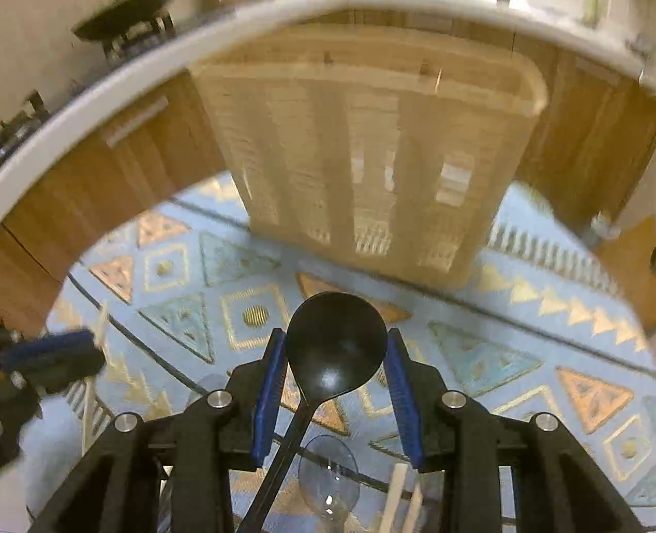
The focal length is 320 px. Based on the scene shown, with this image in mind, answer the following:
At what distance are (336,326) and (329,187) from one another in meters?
0.096

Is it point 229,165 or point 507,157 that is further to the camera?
point 229,165

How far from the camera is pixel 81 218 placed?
434 millimetres

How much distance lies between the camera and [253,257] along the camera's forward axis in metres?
0.248

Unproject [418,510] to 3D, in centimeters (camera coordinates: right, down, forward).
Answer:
(5.0, 13.9, 13.6)

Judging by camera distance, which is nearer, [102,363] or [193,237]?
[102,363]

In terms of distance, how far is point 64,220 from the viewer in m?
0.405

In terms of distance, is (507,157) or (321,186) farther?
(321,186)

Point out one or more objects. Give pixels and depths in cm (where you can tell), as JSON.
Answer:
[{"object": "slatted beige utensil basket", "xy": [381, 144], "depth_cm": 14.1}, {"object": "clear plastic spoon", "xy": [329, 475]}, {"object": "basket run wooden cabinet fronts", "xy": [122, 170], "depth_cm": 47.7}]

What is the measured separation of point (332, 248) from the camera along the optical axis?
8.97 inches

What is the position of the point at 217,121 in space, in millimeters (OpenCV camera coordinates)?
(-69, -89, 173)

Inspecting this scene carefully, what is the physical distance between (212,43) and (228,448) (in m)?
0.677

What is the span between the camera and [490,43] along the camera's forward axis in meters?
0.630

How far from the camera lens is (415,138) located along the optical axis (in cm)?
13.1

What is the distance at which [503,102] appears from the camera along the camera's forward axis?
9.9 cm

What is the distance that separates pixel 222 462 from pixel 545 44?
0.982m

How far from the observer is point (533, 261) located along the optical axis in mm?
220

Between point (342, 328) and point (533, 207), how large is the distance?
0.815 ft
